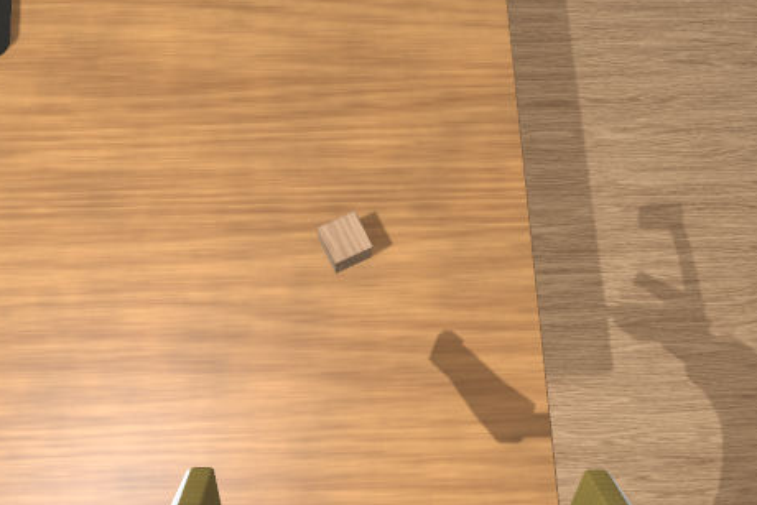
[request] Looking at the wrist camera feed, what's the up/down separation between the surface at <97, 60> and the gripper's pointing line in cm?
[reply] up 10.6
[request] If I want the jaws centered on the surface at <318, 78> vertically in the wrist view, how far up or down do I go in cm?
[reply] up 9.4
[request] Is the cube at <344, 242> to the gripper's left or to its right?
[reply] left
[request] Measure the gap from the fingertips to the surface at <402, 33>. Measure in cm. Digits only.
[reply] 35.2
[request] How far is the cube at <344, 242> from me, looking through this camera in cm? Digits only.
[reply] 28.9
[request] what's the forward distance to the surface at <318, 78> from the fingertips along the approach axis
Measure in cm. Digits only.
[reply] 30.1
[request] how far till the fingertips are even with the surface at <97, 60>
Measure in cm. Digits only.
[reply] 30.8
